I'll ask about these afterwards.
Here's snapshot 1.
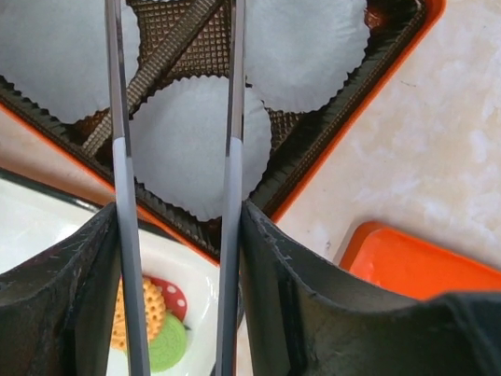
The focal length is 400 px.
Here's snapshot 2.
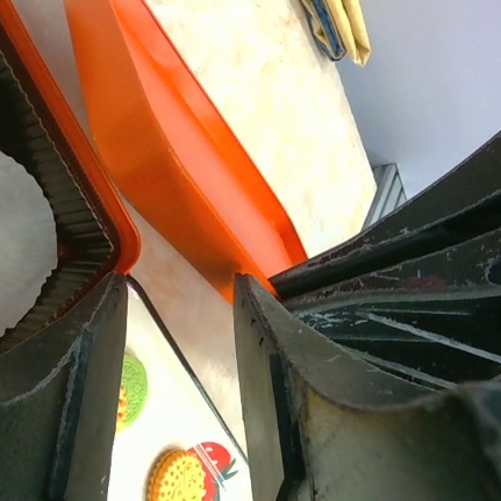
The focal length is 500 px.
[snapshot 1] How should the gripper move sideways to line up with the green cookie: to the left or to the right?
left

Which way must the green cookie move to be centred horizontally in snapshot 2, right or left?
right

